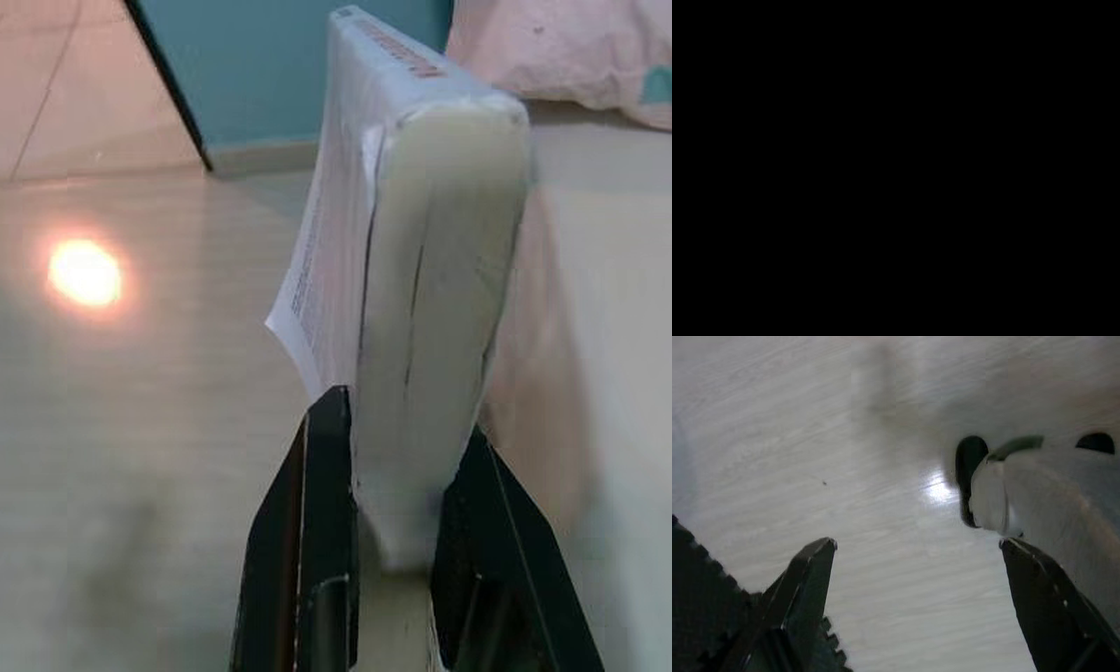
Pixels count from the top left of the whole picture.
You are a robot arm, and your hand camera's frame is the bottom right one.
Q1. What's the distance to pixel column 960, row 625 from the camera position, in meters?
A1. 0.702 m.

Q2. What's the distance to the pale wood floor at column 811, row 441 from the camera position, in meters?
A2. 0.607 m.

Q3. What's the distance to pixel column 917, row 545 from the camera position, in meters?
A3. 0.656 m.

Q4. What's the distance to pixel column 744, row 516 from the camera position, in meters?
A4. 0.669 m.

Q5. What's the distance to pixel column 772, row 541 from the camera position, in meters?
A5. 0.678 m.

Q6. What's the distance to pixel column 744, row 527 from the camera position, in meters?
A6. 0.677 m.

